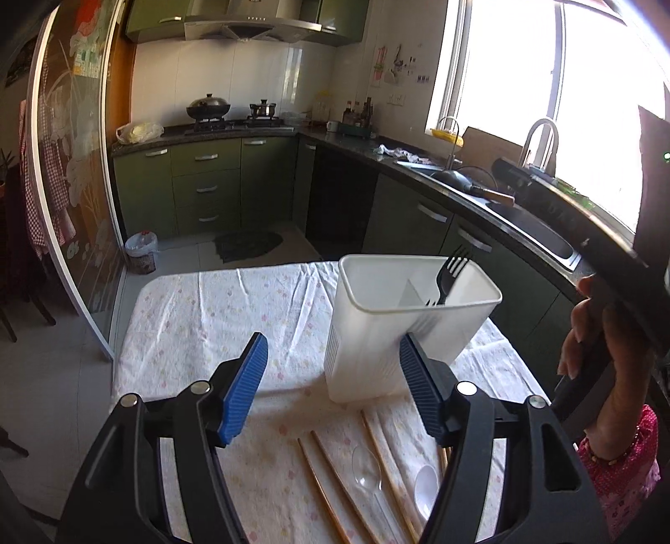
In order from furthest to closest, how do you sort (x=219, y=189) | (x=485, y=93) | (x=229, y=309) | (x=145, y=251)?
(x=219, y=189), (x=145, y=251), (x=485, y=93), (x=229, y=309)

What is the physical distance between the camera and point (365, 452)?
216mm

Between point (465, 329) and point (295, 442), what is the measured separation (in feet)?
0.647

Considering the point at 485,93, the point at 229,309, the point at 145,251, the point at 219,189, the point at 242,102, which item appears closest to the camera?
the point at 229,309

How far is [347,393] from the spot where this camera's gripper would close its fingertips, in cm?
14.5

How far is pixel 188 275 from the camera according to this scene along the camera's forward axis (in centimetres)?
39.2

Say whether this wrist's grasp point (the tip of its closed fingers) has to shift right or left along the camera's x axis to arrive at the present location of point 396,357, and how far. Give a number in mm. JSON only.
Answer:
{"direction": "right", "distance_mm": 56}

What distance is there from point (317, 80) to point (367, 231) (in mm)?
1710

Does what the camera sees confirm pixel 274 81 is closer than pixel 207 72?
No

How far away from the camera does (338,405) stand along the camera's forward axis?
0.259m

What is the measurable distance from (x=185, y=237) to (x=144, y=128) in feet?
2.778

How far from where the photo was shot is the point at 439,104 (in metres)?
1.247

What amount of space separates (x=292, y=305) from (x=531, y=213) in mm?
1069

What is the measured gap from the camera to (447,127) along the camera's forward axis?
1.319 meters

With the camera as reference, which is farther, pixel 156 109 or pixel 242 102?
pixel 242 102

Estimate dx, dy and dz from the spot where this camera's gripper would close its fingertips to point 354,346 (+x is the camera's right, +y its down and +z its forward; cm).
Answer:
(1.6, 2.0, 6.0)

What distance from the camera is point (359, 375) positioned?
0.728ft

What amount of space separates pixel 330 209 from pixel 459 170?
73.7 centimetres

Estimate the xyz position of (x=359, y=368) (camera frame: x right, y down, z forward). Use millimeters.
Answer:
(23, 81, 212)

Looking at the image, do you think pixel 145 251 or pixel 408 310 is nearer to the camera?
pixel 408 310

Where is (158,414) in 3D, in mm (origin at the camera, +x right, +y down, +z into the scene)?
(-59, 47, 62)

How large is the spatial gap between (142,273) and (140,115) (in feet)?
4.094

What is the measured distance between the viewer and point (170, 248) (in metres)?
1.600

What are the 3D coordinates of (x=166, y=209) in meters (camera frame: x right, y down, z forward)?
(-1.110, -0.435, 1.418)

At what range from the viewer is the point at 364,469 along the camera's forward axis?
0.201m

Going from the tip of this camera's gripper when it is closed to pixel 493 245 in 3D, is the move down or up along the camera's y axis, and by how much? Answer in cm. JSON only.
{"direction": "up", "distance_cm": 11.7}

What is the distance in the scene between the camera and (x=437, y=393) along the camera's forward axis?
0.080m
